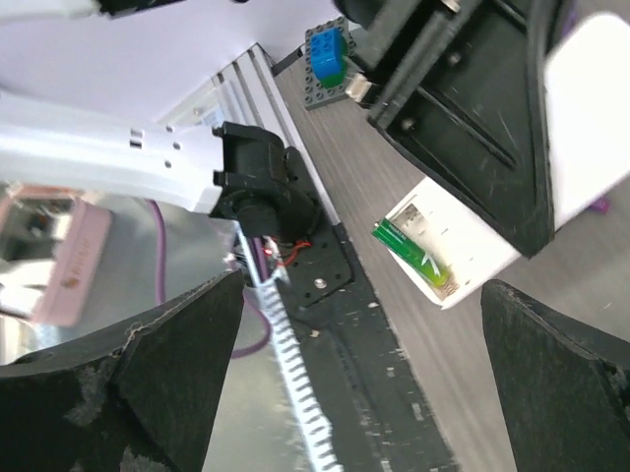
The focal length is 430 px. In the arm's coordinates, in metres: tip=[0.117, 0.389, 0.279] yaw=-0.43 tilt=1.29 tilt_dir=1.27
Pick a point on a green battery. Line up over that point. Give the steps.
Green battery: pixel (434, 272)
Going straight down, the gripper lands at: (486, 359)
Offset right in the picture: about 0.012 m, ignoring height (the point only appears left of the landing spot because of the viewpoint)
Offset up in the picture: about 0.020 m
Picture right, in the arm's axes = (cos(yaw), sin(yaw)) = (cos(-0.43), sin(-0.43)) = (0.909, -0.417)
Picture up, in the arm's axes = (-sin(yaw), cos(yaw)) = (0.417, 0.909)
Move = offset right * picture right + offset up * picture up = 0.012 * (0.909, -0.417) + 0.020 * (0.417, 0.909) = (0.019, 0.013) m
Target = tip + move = (0.117, 0.389) + (0.019, 0.013) = (0.136, 0.402) m
Distance to move = sqrt(0.019^2 + 0.013^2) = 0.023 m
Already lined up (within 0.02 m)? 0.023 >= 0.02, so no
